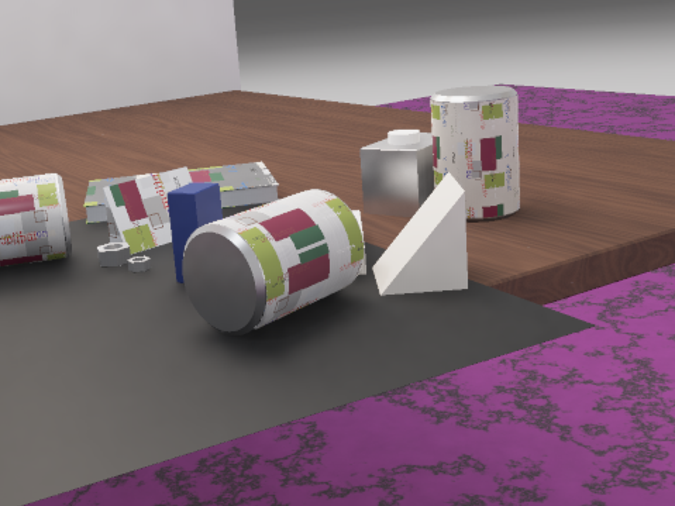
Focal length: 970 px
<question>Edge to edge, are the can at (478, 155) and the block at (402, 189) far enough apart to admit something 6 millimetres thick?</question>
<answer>no</answer>
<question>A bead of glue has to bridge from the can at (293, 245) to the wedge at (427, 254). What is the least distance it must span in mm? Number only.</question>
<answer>21</answer>
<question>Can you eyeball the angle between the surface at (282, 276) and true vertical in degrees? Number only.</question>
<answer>4</answer>
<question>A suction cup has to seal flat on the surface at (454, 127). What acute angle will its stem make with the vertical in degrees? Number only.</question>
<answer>90</answer>
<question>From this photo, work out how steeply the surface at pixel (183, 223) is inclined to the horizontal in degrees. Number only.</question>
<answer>90</answer>
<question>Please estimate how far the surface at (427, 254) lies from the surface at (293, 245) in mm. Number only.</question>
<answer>108</answer>
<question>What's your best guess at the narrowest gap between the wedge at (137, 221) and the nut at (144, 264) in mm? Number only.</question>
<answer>39</answer>
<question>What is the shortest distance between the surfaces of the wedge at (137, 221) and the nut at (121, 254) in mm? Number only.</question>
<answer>7</answer>
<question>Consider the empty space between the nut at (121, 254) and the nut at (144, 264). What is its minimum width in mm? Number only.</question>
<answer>15</answer>
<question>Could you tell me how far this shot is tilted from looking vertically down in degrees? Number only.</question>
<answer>74</answer>
